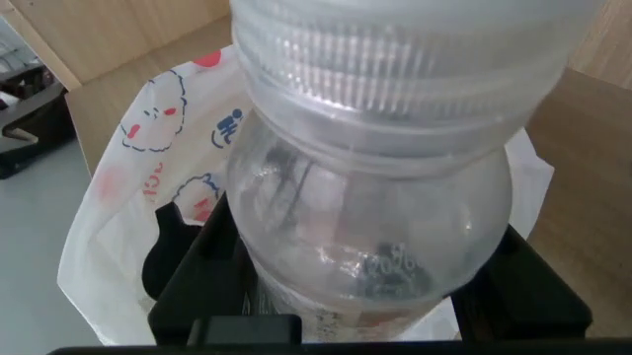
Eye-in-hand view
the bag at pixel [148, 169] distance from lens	223 millimetres
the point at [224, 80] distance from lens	272 millimetres
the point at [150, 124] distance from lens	228 millimetres
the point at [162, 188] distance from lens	238 millimetres
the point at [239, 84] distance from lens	282 millimetres
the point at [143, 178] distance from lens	218 millimetres
